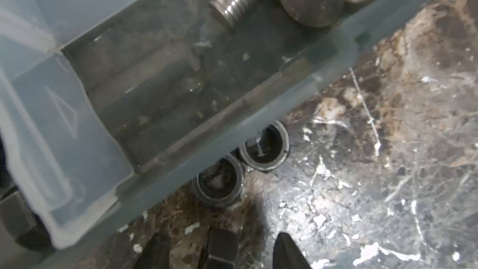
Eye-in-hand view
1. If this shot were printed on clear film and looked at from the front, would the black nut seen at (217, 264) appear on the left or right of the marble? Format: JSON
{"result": "left"}
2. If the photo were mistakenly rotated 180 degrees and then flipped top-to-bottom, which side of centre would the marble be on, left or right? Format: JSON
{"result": "left"}
